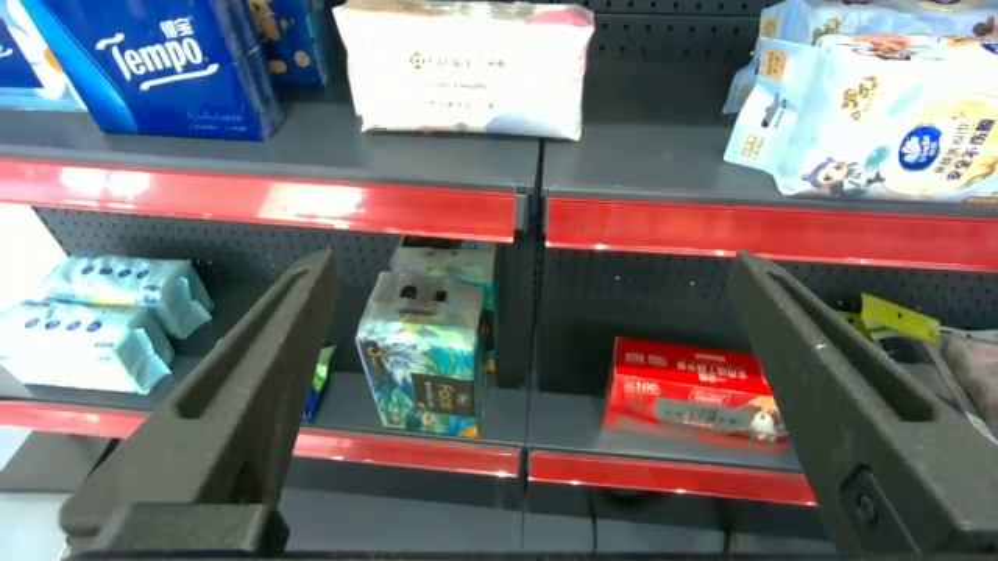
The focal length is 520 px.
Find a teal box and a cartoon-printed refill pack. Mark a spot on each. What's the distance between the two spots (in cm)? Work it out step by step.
Teal box: at (417, 329), depth ≈ 56.8 cm
Cartoon-printed refill pack: at (688, 391), depth ≈ 62.5 cm
Gap across the image ≈ 33.0 cm
Depth gap = 62.5 - 56.8 = 5.7 cm
Distance = √(gap across the image² + depth gap²) = √(33.0² + 5.7²) = 33.5 cm
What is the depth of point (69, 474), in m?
1.15
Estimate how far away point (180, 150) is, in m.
0.44
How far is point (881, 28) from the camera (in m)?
0.41
